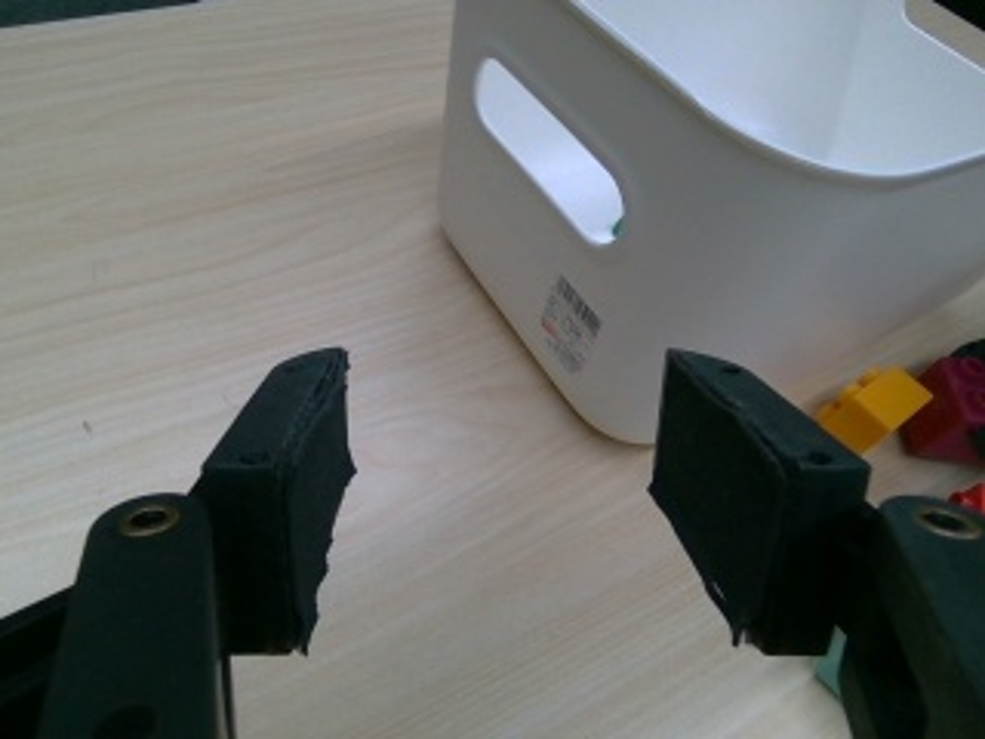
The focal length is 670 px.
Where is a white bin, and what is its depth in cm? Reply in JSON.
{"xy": [823, 170], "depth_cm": 14.8}
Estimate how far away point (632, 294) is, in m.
0.207
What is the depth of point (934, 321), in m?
0.339
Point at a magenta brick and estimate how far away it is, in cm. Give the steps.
Location: (958, 411)
Endpoints: (939, 457), (974, 358)
Size in the image = √((974 − 939)² + (457 − 358)²) = 105 px
True size ≈ 4.4 cm
Distance from the camera = focal length × true size / size in the image = 670 × 4.4 / 105 = 28.1 cm
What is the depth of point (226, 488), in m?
0.073
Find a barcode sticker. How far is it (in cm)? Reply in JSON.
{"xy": [570, 321], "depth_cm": 24.2}
